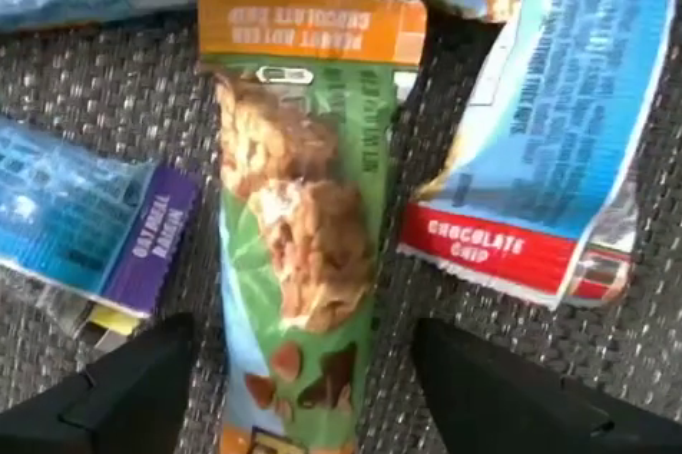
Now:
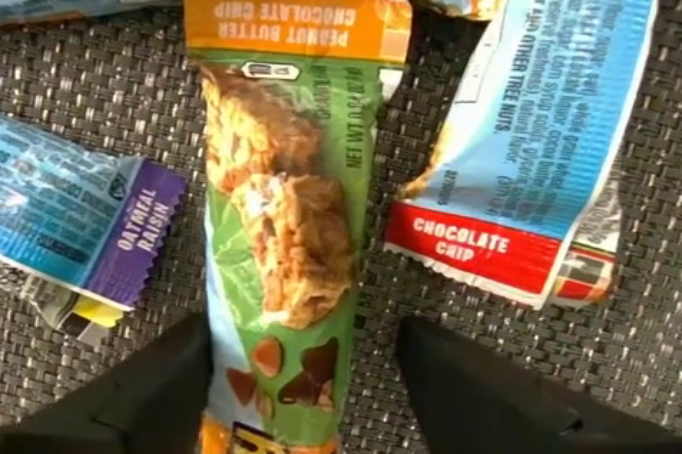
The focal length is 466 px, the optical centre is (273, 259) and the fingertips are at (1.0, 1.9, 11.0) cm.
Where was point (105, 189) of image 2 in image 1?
[119, 197]
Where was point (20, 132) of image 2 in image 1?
[33, 140]
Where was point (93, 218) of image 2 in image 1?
[108, 226]
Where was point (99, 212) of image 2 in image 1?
[114, 220]
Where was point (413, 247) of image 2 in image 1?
[427, 249]
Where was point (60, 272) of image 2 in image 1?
[76, 281]
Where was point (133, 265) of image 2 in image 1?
[149, 272]
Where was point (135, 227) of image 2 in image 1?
[149, 233]
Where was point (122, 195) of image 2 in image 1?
[136, 202]
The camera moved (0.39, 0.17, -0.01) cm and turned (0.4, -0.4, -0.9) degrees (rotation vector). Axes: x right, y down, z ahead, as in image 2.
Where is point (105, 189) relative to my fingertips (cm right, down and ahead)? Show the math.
Match in image 1: (119, 197)
Lens distortion: small
Corrected for the turn = (119, 197) rotated by (-0.4, 0.4, 0.9) degrees = (124, 198)
Parallax in x = 124 − 105 = 19 px
Pixels from centre = 124 − 273 = -149 px
Depth = (focal length × move right − pixels from centre × move ahead) / parallax = (466 × 0.39 − (-149) × (-0.01)) / 19 = (181.74 − 1.49) / 19 = 180.25 / 19 = 9.5 cm
Right of the camera = (x − centre x) × depth / focal length = (105 − 273) × 9.5 / 466 = -3.4 cm
Down from the camera = (y − centre y) × depth / focal length = (189 − 259) × 9.5 / 466 = -1.4 cm
From the fingertips = (right, down, depth) − fingertips = (-3.4, -1.4, 9.5) − (1.0, 1.9, 11.0) = (-4.4, -3.3, -1.5) cm
Between the fingers? no
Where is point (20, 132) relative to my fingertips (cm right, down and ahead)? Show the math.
Match in image 1: (33, 140)
Lens distortion: small
Corrected for the turn = (33, 140) rotated by (-0.4, 0.4, 0.9) degrees = (39, 140)
Parallax in x = 39 − 20 = 19 px
Pixels from centre = 39 − 273 = -234 px
Depth = (focal length × move right − pixels from centre × move ahead) / parallax = (466 × 0.39 − (-234) × (-0.01)) / 19 = (181.74 − 2.34) / 19 = 179.4 / 19 = 9.4 cm
Right of the camera = (x − centre x) × depth / focal length = (20 − 273) × 9.4 / 466 = -5.1 cm
Down from the camera = (y − centre y) × depth / focal length = (132 − 259) × 9.4 / 466 = -2.6 cm
From the fingertips = (right, down, depth) − fingertips = (-5.1, -2.6, 9.4) − (1.0, 1.9, 11.0) = (-6.1, -4.5, -1.6) cm
Between the fingers? no
